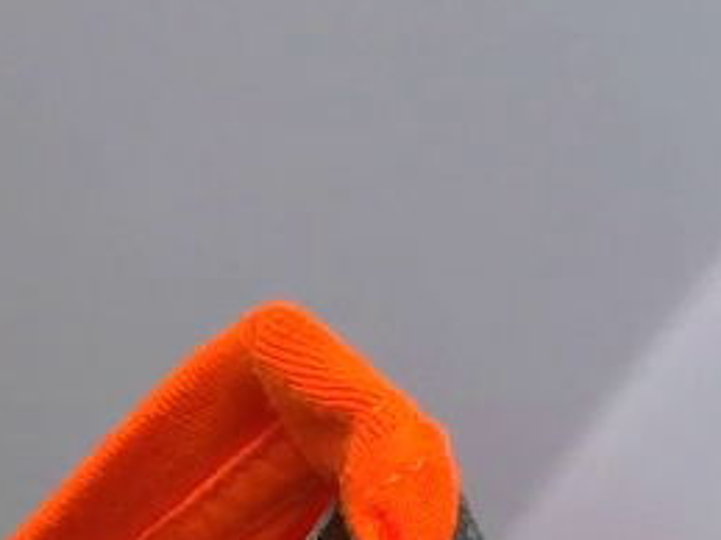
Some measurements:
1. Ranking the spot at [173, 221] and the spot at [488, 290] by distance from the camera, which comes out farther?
spot at [488, 290]
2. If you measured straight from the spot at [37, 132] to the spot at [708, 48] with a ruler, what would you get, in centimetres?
45.6
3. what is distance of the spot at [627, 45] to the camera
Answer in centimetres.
71.8
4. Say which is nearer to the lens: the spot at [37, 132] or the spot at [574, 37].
spot at [37, 132]
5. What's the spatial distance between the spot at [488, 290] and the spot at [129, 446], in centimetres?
65.2
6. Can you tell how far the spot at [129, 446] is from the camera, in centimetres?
16.2
